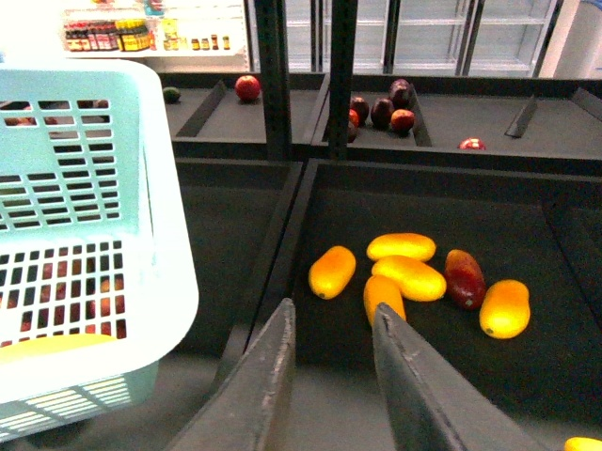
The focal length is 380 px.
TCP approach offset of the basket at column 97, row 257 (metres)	0.258
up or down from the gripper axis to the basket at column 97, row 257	down
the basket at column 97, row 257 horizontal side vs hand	left
